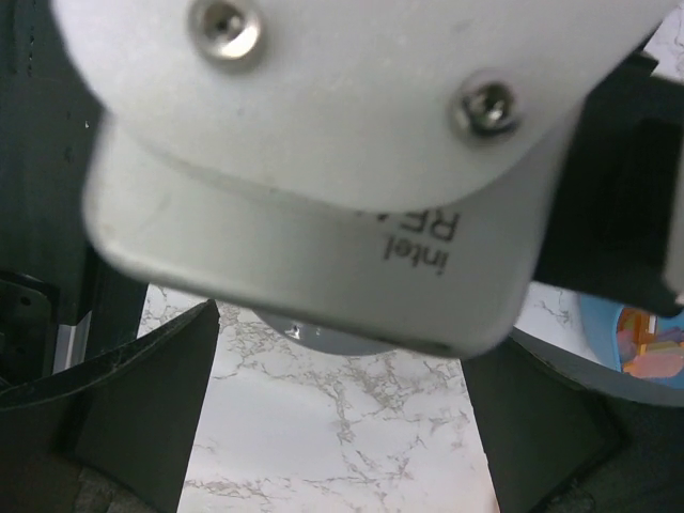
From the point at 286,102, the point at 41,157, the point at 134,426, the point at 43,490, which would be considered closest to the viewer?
the point at 286,102

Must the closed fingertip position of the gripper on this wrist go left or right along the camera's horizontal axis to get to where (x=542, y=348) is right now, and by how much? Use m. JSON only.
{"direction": "right", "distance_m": 0.050}

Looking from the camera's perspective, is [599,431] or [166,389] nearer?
[599,431]

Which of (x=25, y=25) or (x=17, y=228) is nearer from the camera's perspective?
(x=25, y=25)

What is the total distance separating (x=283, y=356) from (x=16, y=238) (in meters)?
0.176

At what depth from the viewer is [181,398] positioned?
0.381 ft

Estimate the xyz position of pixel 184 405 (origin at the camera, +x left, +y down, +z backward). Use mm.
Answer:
(44, 42, -118)

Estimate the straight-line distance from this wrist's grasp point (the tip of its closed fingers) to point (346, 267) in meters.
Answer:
0.115

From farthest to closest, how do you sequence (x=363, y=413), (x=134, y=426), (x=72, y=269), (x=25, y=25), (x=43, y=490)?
(x=363, y=413) > (x=72, y=269) > (x=25, y=25) > (x=134, y=426) > (x=43, y=490)

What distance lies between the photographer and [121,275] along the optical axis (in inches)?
10.55

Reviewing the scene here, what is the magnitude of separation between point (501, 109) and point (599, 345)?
25.7 centimetres

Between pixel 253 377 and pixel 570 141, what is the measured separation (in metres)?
0.279

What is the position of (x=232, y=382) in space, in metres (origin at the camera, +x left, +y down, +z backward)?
(0.075, 0.086, -0.289)

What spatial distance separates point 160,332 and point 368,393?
206 millimetres

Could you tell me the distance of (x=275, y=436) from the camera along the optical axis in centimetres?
31.0

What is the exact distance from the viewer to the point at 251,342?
27.5 cm

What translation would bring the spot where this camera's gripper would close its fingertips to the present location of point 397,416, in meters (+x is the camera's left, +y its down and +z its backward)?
(-0.043, 0.094, -0.151)

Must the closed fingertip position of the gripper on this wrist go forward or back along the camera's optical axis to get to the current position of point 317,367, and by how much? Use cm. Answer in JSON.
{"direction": "forward", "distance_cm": 13.4}

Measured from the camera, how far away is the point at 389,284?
3.6 centimetres

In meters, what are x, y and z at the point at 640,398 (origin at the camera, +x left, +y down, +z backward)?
(-0.049, 0.023, -0.068)

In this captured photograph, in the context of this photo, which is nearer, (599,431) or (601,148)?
(601,148)

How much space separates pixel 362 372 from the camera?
0.931 ft

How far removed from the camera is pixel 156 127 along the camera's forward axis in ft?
0.103

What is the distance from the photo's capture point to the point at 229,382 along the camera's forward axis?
0.949ft

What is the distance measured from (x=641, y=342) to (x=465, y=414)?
0.121 meters

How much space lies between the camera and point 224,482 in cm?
33.2
